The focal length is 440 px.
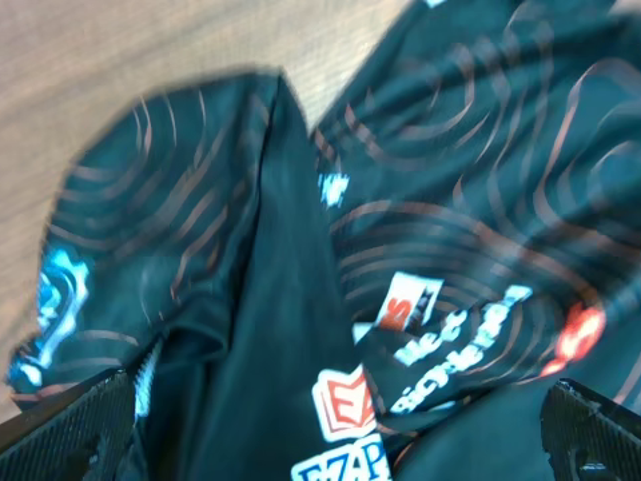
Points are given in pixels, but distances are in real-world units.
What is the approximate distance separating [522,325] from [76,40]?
25.7 centimetres

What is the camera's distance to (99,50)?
229 mm

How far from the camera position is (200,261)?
0.17 metres

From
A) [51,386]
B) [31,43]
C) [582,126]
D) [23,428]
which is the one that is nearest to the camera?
[23,428]

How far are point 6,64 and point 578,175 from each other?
288 mm

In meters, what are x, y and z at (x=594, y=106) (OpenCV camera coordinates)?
(0.118, -0.058, 0.179)

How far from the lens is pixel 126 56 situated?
0.23 metres

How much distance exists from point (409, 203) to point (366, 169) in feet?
0.08

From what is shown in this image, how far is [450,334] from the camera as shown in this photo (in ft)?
0.56

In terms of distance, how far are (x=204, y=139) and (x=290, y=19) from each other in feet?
0.27

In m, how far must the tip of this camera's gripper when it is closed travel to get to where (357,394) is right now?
0.07

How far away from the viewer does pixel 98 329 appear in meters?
0.16

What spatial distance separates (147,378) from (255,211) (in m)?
0.07

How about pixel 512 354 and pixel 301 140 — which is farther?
pixel 301 140

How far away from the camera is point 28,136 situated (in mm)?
224

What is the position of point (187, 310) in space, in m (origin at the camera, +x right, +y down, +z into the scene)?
(-0.048, 0.025, 0.159)

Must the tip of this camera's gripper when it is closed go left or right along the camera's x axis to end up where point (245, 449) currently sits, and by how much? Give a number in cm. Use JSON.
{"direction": "left", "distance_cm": 3.0}

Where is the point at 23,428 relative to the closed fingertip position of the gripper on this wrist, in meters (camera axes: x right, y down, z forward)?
(-0.049, -0.005, -0.027)

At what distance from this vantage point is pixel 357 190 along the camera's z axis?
0.603 ft

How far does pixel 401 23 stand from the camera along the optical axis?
209 mm

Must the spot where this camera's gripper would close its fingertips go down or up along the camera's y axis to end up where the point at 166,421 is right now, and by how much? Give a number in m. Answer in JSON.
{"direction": "down", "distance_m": 0.031}

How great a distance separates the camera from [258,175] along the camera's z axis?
180mm

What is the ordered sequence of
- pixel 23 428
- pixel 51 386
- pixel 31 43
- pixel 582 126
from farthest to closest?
1. pixel 31 43
2. pixel 582 126
3. pixel 51 386
4. pixel 23 428

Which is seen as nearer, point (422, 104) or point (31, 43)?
point (422, 104)

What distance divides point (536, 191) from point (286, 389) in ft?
0.42

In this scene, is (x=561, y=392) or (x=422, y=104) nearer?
(x=561, y=392)

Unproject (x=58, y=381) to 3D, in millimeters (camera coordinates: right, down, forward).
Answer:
(-92, 49, 155)
